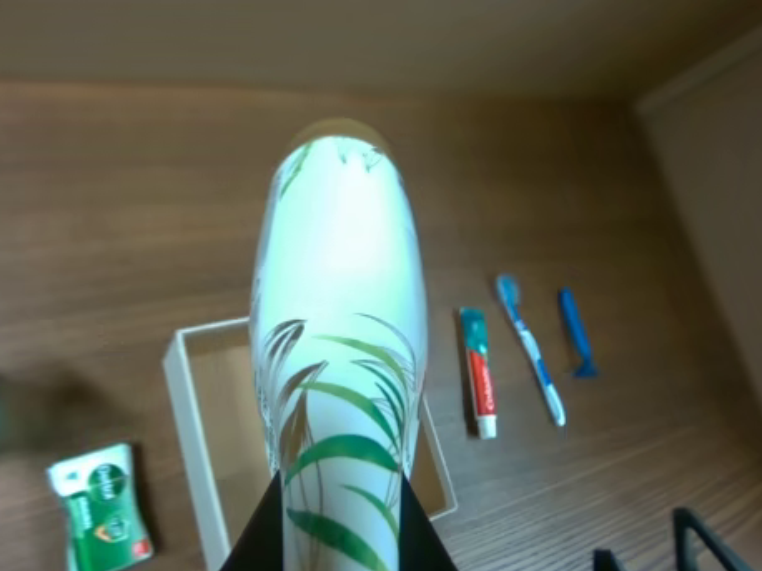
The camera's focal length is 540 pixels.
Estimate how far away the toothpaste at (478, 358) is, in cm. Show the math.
True size: about 14.4 cm
Opposite edges: (471, 309), (490, 439)
Size in pixels = sqrt((490 - 471)^2 + (439 - 309)^2) = 131 px
Depth = focal length * true size / size in pixels = 540 * 14.4 / 131 = 59.4 cm
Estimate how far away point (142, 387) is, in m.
0.463
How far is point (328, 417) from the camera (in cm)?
7.7
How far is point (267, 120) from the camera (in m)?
0.597
